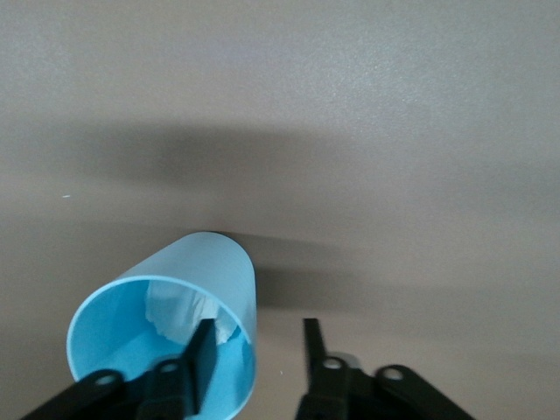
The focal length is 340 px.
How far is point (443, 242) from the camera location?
202 millimetres

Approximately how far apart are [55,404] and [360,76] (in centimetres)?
18.5

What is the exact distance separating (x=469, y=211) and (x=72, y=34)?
241 millimetres

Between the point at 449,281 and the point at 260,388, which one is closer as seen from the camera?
the point at 449,281

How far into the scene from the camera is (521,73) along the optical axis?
0.576ft

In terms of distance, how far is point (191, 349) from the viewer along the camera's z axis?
13.1 centimetres

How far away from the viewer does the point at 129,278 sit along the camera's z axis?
12.8cm

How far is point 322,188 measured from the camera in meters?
0.196

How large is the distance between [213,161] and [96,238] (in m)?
0.091

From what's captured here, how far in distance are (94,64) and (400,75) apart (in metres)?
0.165

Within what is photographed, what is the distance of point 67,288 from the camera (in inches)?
8.68

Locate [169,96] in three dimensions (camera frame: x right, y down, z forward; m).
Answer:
(-0.062, -0.063, 0.186)

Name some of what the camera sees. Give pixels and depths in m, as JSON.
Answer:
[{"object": "pale scrap", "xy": [184, 307], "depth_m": 0.201}]

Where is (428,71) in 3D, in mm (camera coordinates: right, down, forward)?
(77, -74, 177)

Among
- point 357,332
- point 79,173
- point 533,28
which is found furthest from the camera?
point 357,332

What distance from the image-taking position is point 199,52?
17.9cm

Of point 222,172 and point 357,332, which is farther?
point 357,332

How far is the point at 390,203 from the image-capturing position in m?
0.197
